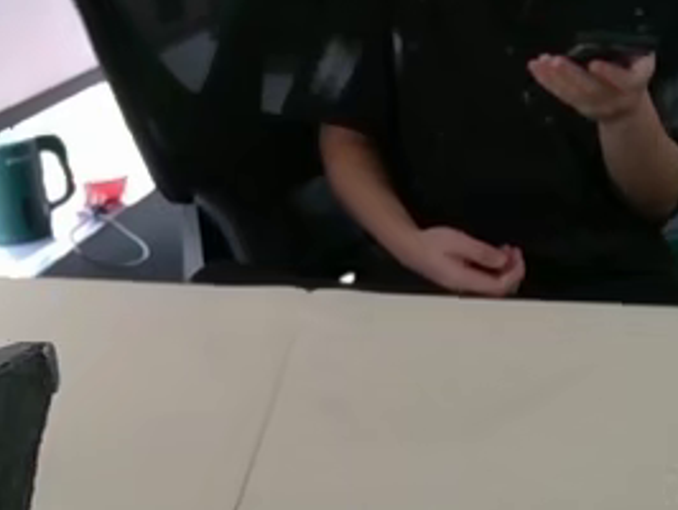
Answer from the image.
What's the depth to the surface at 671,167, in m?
Depth: 1.115 m.
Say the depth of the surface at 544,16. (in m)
The depth is 1.096 m.
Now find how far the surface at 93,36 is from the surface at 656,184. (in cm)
Approximately 63.6 cm.
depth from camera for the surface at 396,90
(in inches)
The surface at 396,90 sits about 46.5 in away.
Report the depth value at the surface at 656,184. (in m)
Maybe 1.121 m.
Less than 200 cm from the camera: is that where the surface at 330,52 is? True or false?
true
